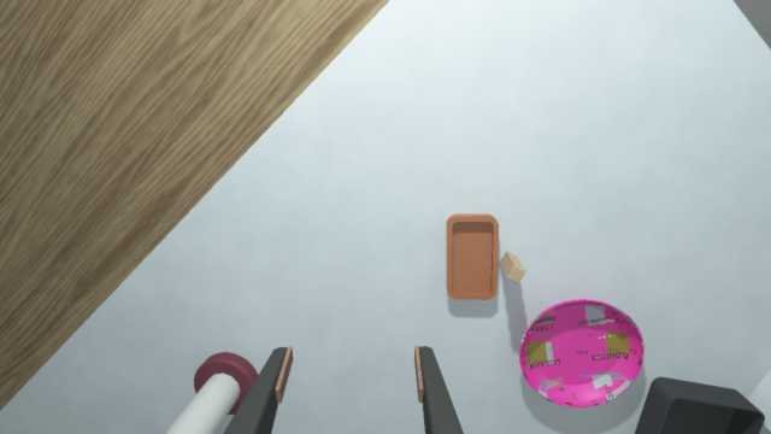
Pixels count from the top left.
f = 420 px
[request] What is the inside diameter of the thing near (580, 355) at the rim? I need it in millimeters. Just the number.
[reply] 145
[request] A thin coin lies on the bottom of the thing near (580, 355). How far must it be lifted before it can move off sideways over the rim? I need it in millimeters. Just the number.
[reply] 22
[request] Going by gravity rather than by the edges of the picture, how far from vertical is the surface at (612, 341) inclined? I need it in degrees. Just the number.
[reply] 90
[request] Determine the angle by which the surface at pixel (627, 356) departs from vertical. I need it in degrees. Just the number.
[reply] 44
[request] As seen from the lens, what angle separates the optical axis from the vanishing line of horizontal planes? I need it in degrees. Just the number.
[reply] 75
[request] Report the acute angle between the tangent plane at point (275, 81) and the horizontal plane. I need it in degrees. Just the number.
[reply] 0
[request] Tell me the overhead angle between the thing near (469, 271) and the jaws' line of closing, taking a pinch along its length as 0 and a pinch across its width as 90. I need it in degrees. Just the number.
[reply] 88
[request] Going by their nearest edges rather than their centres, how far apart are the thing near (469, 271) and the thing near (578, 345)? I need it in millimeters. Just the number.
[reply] 55
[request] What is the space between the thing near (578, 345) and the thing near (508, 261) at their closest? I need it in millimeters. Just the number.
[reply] 62
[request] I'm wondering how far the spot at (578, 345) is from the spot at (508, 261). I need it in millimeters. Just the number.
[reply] 159
